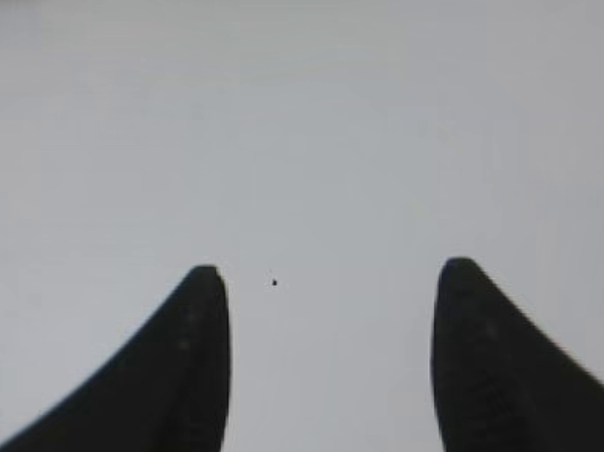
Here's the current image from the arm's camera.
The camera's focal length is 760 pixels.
What's the depth to the surface at (169, 432) in cm? No need to be exact. -> 8 cm
What's the depth to the surface at (269, 381) in cm? No need to be exact. -> 35 cm
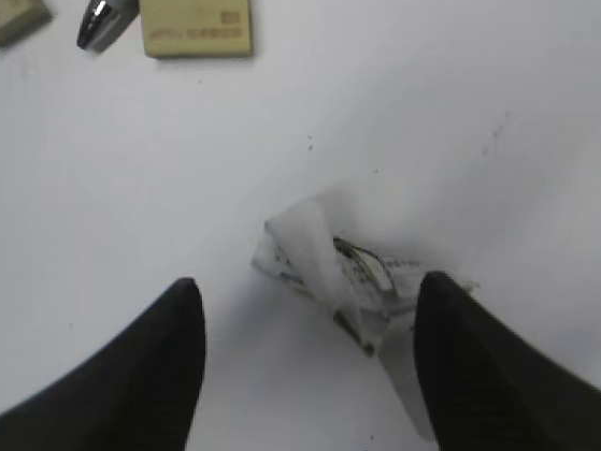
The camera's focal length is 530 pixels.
What's the depth to the paper near (343, 272) in cm? No need to be exact. -> 15 cm
What's the depth to the eraser near (196, 17) in cm? No need to be exact. -> 15 cm
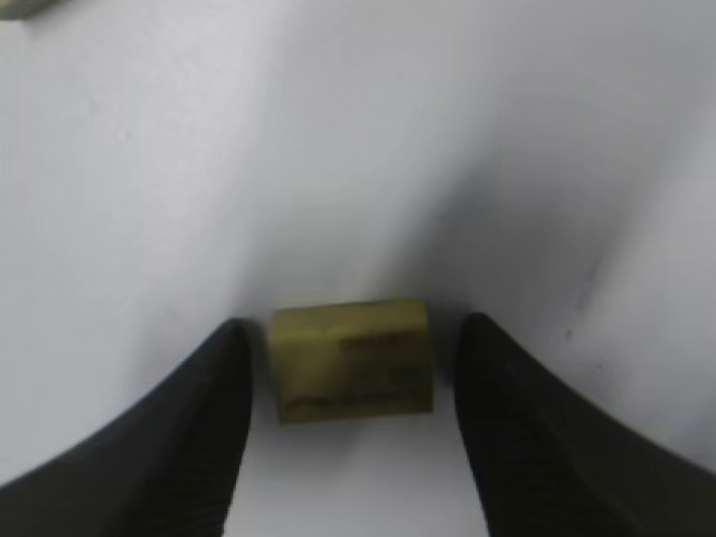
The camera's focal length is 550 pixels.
What's the depth to the small yellow-tan rectangular eraser near (352, 358) in cm? No need to be exact. -> 11 cm
What's the depth to the surface at (380, 342) in cm? No need to be exact. -> 11 cm
